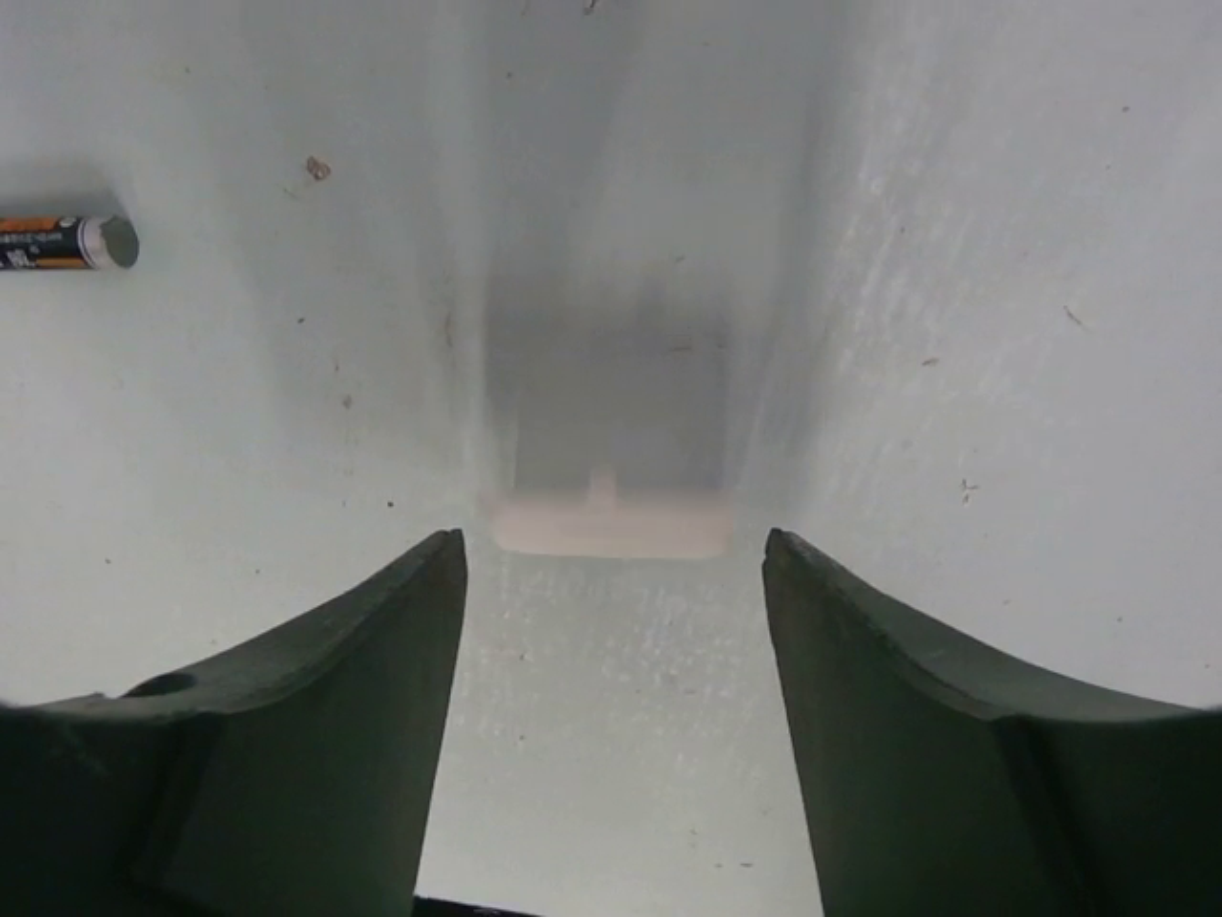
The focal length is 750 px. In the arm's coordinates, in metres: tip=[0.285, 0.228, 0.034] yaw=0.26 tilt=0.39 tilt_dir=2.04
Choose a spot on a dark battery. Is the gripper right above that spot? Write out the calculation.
Dark battery: at (35, 243)
Spot straight below the gripper: (621, 495)
Error right in the image: about -0.107 m
Error up in the image: about 0.058 m
Image right, in the arm's axes = (cos(yaw), sin(yaw)) = (cos(0.26), sin(0.26)) = (0.966, 0.257)
Image up, in the arm's axes = (-sin(yaw), cos(yaw)) = (-0.257, 0.966)
Move = error right * image right + error up * image up = -0.107 * (0.966, 0.257) + 0.058 * (-0.257, 0.966) = (-0.118, 0.029) m
Target = tip + move = (0.285, 0.228) + (-0.118, 0.029) = (0.167, 0.257) m
Distance to move = sqrt((-0.118)^2 + 0.029^2) = 0.122 m
Lined up (within 0.02 m)? 0.122 >= 0.02, so no
